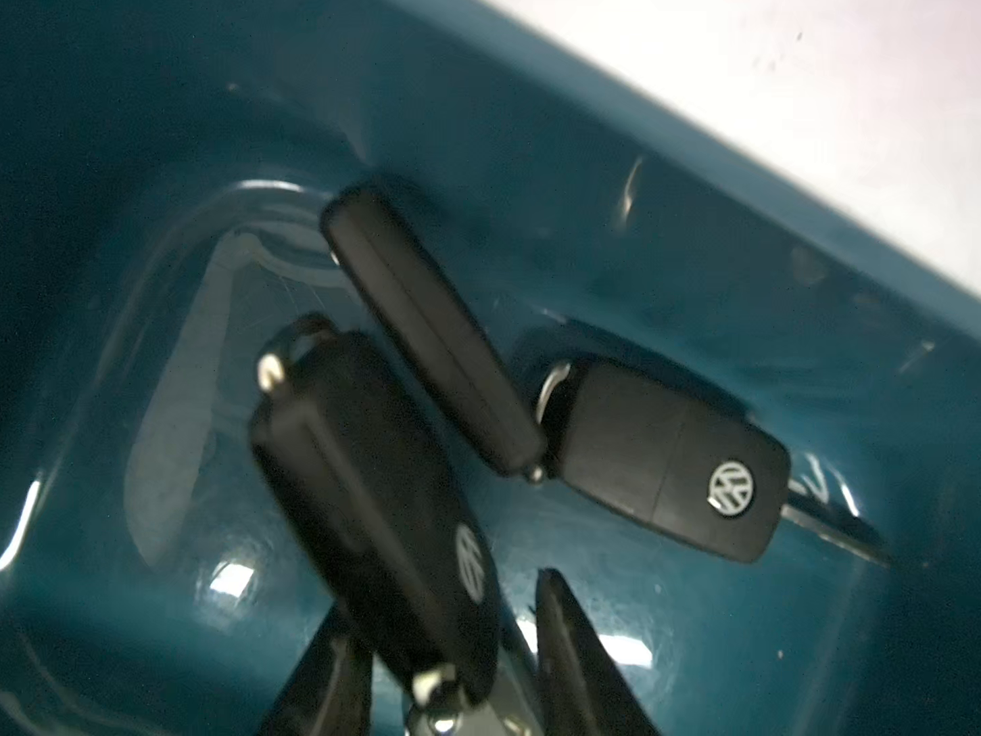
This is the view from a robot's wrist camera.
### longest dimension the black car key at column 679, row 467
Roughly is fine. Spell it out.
six centimetres

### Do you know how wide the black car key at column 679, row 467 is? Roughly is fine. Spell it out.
three centimetres

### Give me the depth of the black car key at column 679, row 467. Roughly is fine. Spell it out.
ten centimetres

